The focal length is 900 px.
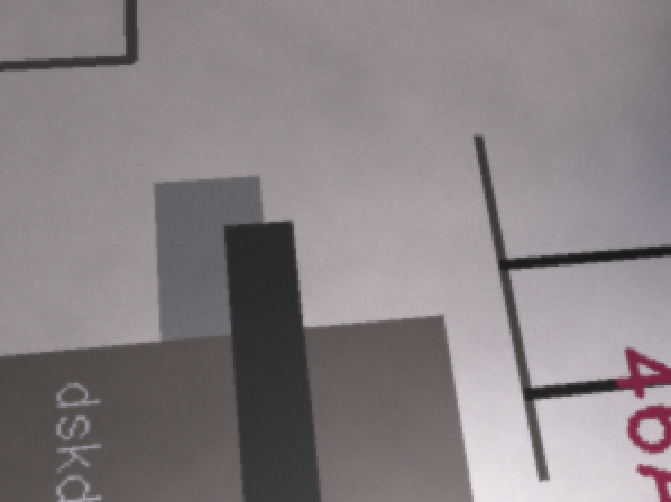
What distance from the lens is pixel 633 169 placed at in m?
0.20

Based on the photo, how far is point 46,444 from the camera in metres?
0.17

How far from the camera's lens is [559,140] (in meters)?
0.20

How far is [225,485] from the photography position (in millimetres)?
168

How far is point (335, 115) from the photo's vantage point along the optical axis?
0.682 feet

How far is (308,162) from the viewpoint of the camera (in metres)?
0.20

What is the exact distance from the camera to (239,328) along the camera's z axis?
183 mm

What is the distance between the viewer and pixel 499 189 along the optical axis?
0.20 m
